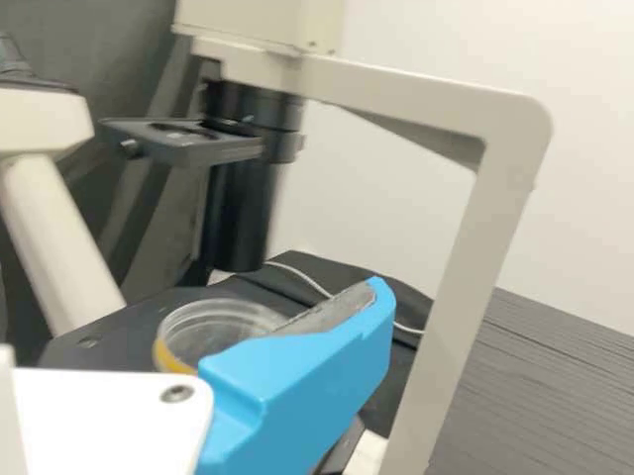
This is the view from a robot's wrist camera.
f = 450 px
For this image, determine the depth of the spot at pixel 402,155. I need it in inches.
About 35.9 inches
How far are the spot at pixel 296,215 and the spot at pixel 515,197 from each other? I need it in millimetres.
About 894 millimetres
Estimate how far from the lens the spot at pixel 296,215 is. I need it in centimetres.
About 107.4 centimetres
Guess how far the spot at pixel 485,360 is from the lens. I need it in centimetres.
About 47.1 centimetres
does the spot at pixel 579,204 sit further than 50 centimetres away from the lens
Yes
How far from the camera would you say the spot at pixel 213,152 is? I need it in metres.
About 0.214 metres
